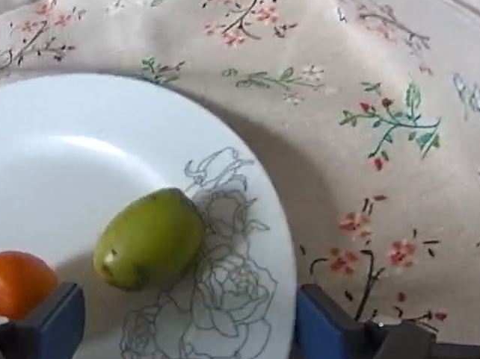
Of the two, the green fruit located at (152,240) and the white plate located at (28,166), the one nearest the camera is the green fruit.
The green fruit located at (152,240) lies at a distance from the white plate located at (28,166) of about 3 inches.
